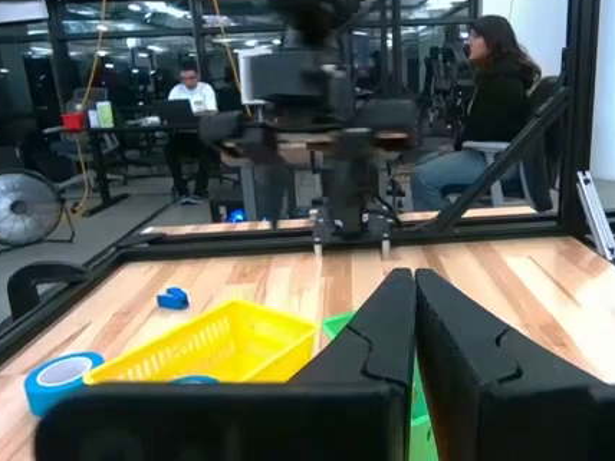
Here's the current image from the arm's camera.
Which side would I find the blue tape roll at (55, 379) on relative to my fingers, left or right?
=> I'd say left.
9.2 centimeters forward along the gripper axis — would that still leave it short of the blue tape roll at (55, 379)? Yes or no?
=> Yes
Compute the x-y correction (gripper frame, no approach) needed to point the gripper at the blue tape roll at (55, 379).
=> It's 28.6 centimeters to the left and 22.1 centimeters down in the gripper's frame.
